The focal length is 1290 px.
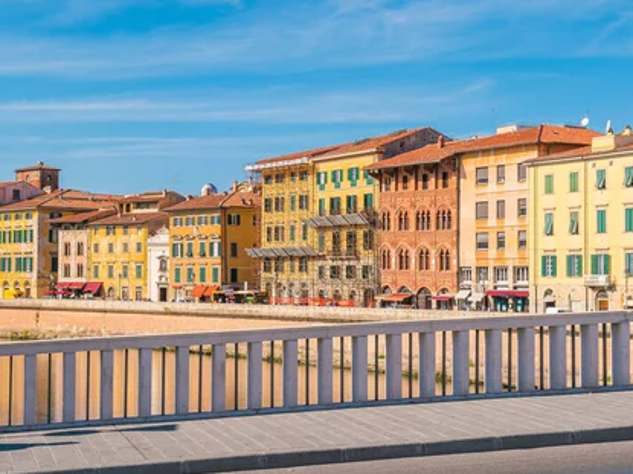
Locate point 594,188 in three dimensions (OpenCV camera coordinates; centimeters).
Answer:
(1464, -258, 6833)

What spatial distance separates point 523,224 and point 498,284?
413 cm

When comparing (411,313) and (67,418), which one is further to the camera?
(411,313)

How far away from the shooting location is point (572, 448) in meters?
12.1

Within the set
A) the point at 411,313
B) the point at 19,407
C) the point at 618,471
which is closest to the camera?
the point at 618,471

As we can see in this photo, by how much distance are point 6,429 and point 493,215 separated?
6523 cm

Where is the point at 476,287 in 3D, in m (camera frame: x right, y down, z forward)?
(9.59, 3.01, 77.50)

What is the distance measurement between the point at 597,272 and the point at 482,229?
10439 mm

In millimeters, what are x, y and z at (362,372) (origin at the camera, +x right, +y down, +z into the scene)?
(530, 1573, 14991)

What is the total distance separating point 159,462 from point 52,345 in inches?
112

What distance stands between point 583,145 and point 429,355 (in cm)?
6192

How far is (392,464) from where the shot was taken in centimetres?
1141

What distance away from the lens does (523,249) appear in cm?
7452

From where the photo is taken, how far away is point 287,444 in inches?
465

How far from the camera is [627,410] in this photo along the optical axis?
13.9 m

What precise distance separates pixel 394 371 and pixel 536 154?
60.2 metres

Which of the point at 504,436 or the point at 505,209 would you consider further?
the point at 505,209

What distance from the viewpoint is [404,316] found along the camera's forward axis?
6567 centimetres

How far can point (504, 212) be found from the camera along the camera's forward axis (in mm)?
75967

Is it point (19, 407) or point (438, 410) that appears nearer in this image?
point (438, 410)

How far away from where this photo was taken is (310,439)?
39.7ft

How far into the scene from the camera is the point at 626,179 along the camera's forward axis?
66536mm

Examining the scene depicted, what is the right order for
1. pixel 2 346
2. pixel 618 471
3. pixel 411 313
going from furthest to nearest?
pixel 411 313
pixel 2 346
pixel 618 471
